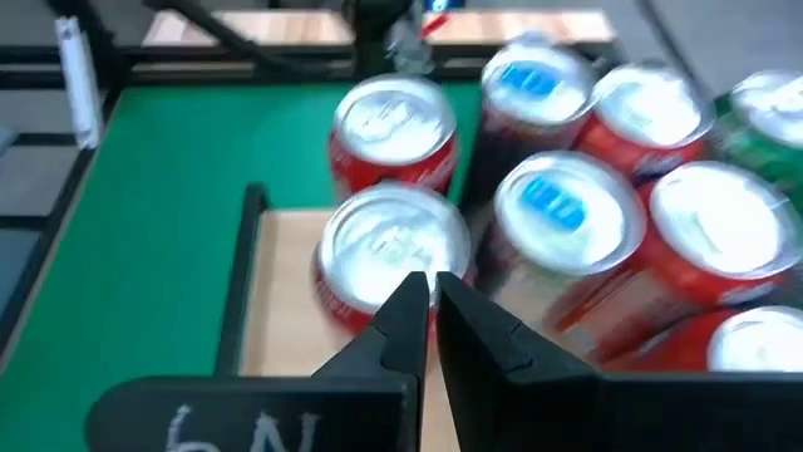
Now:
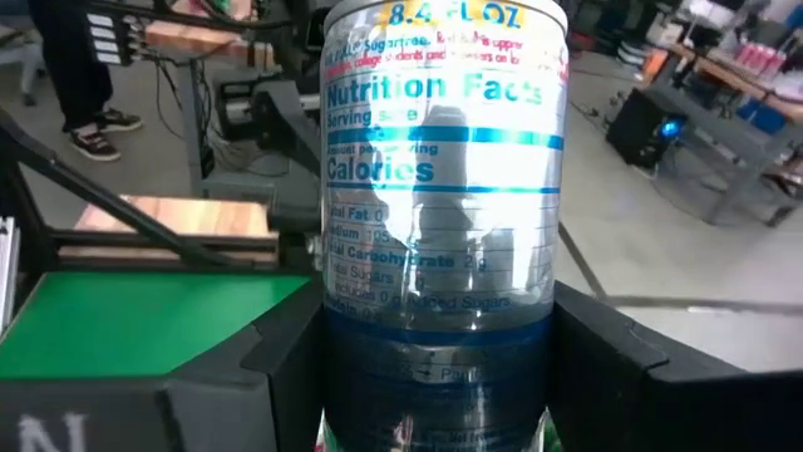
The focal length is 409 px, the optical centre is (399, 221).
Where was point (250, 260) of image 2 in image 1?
[326, 67]
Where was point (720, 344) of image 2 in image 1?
out of view
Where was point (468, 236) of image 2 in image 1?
moved
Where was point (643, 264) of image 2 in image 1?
hidden
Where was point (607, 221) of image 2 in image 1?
[755, 51]
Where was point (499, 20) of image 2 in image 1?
out of view
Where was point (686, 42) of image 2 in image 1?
out of view
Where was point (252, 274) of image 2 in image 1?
[331, 82]
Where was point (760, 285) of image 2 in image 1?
out of view
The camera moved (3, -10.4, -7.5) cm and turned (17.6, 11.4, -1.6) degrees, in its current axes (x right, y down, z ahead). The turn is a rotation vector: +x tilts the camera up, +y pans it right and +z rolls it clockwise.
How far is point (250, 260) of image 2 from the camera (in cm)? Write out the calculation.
Match in image 1: (326, 67)
Lens distortion: small
Without the rotation = (326, 67) rotated by (-17.6, -11.4, 1.6) degrees = (248, 192)
Shift in y = 192 − 260 = -68 px
Pixels from centre = 192 − 221 = -29 px
Depth = (focal length × move down − pixels from centre × move ahead) ÷ shift = (409 × (-10.4) − (-29) × (-7.5)) ÷ (-68) = (-4253.6 − 217.5) ÷ (-68) = -4471.1 ÷ (-68) = 65.8 cm
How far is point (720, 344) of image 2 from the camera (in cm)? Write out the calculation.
Match in image 1: out of view, so can't triangulate
Depth by eye ≈ 190.9 cm
